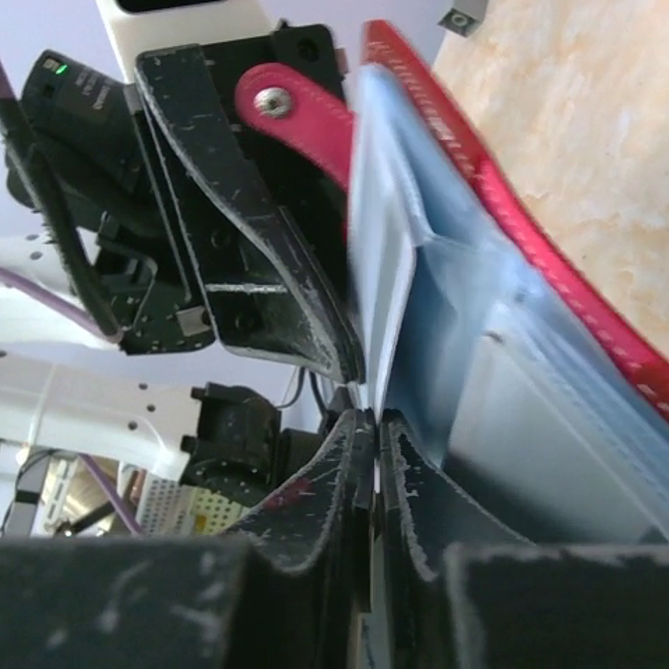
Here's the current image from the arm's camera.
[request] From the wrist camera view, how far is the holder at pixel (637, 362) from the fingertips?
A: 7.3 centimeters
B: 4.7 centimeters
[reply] A
